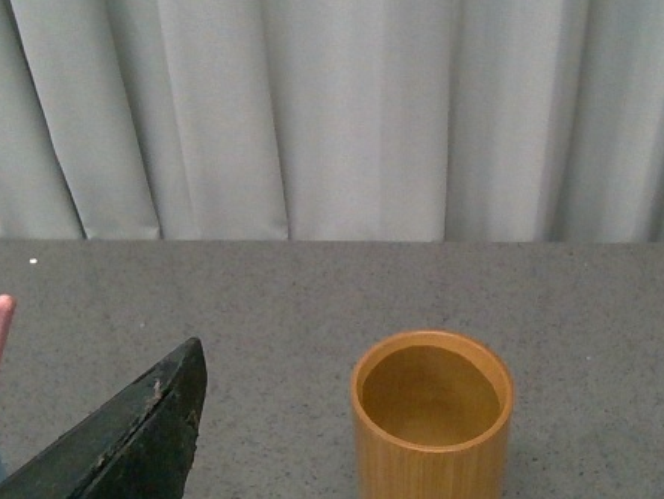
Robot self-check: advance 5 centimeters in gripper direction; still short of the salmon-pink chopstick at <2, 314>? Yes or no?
Yes.
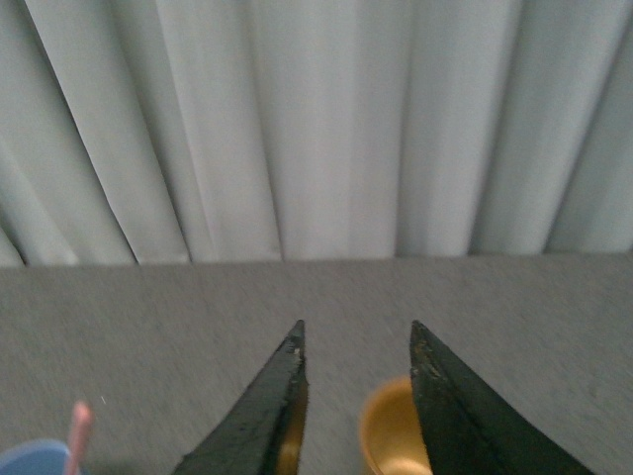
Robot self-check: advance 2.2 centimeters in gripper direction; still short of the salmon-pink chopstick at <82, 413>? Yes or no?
Yes.
